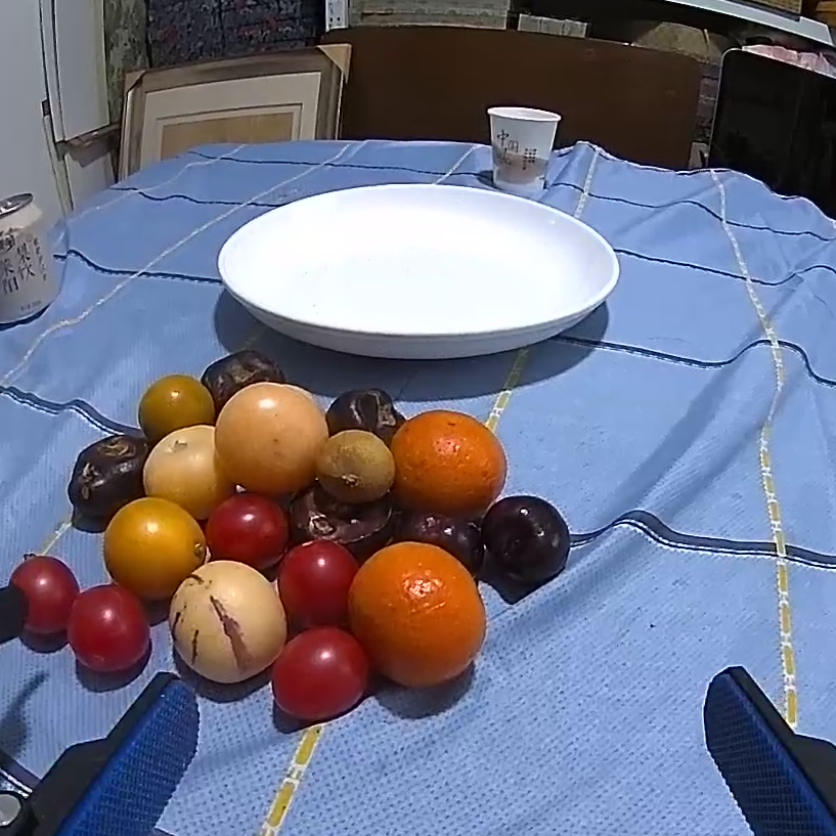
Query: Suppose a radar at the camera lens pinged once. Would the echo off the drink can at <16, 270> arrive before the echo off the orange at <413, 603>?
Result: no
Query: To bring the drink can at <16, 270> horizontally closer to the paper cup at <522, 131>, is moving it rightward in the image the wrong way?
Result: no
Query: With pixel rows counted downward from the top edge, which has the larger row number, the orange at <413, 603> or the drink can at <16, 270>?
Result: the orange
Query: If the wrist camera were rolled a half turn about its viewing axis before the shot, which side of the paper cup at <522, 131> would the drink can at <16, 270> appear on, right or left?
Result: right
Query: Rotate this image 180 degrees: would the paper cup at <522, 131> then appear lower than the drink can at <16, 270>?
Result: yes
